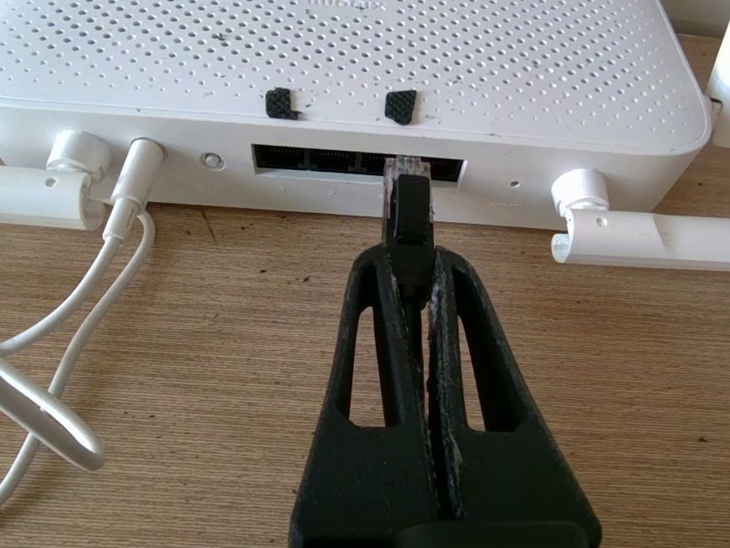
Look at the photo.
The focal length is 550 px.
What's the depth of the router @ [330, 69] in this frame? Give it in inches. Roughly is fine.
6 inches.
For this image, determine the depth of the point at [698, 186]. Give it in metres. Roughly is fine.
0.19 metres.
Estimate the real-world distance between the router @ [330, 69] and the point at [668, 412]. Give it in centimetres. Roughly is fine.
13 centimetres.
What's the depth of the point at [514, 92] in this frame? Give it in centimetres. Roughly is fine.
15 centimetres.
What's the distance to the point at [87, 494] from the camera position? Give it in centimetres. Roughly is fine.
12 centimetres.
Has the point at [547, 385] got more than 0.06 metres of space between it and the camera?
Yes.
